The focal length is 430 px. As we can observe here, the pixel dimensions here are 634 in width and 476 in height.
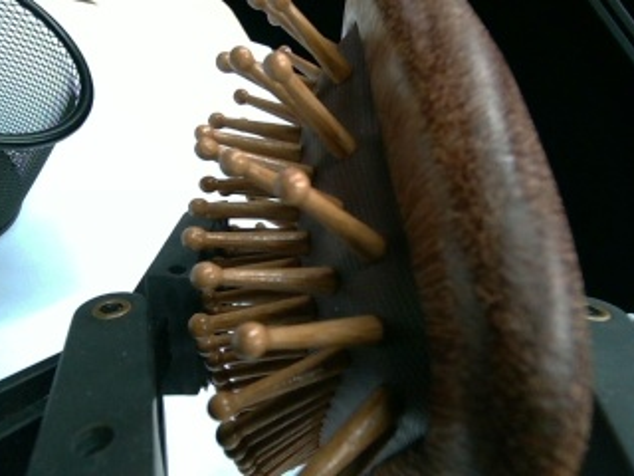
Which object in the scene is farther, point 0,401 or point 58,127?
point 58,127

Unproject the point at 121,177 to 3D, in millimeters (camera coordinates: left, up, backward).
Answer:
(137, 43, -296)

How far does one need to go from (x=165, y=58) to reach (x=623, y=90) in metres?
1.035

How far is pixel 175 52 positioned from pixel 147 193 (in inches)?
7.05

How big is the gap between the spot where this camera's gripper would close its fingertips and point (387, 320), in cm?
4.5

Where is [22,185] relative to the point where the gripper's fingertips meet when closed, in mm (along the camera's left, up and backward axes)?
(140, 26, -78)

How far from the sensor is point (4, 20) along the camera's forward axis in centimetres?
18.2

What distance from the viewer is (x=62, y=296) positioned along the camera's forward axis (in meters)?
0.230

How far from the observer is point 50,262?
0.234m

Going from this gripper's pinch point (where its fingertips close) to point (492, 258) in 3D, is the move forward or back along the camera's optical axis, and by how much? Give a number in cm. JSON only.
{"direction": "back", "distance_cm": 6.4}

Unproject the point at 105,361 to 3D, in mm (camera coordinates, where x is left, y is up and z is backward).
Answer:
(33, -19, -64)

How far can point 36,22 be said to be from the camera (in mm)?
184

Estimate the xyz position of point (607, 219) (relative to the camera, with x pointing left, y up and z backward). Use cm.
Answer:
(-69.7, 4.5, -106.4)

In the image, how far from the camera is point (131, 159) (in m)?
0.310

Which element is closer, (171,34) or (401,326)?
(401,326)

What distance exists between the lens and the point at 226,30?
50.0 centimetres

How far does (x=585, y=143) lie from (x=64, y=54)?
45.70 inches

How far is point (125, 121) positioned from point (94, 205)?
85 millimetres

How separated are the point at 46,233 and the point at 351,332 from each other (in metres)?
0.236

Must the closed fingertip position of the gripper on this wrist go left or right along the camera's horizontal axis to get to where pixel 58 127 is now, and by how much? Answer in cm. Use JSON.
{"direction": "left", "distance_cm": 10.5}

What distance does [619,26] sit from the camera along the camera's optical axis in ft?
3.194

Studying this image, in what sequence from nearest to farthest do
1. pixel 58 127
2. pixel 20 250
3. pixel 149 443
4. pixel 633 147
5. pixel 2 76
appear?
pixel 149 443, pixel 58 127, pixel 2 76, pixel 20 250, pixel 633 147

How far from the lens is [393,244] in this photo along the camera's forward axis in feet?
0.222

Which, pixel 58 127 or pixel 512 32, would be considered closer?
pixel 58 127

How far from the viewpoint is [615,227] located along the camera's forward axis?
1.058m

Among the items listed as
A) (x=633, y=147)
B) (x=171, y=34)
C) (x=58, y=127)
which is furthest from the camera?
(x=633, y=147)

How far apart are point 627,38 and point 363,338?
3.962 feet
